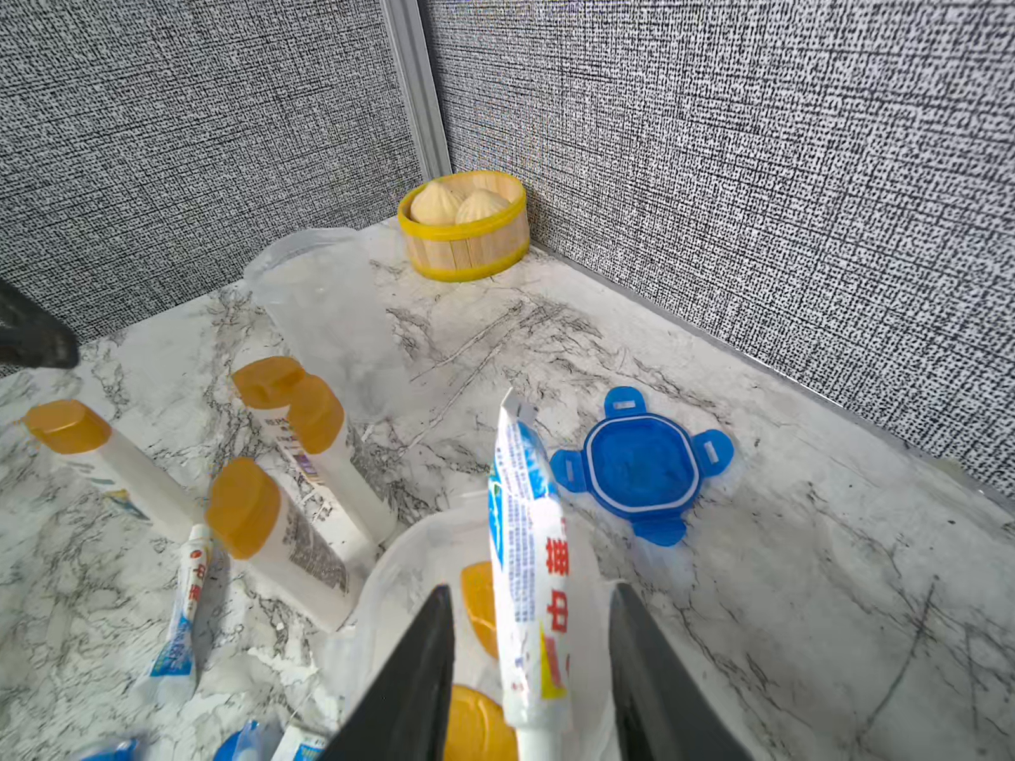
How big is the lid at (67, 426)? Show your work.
True size ≈ 4.1 cm
Edge pixels: (41, 404), (94, 449)
Apparent size = √((94 - 41)² + (449 - 404)²) = 70 px
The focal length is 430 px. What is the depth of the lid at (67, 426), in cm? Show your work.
Distance from the camera = focal length · true size / apparent size = 430 · 4.1 / 70 = 25.2 cm
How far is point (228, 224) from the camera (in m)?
0.610
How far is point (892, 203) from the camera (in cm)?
27.2
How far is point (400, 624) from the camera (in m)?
0.130
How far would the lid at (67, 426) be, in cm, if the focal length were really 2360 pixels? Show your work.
Distance from the camera = focal length · true size / apparent size = 2360 · 4.1 / 70 = 138.2 cm
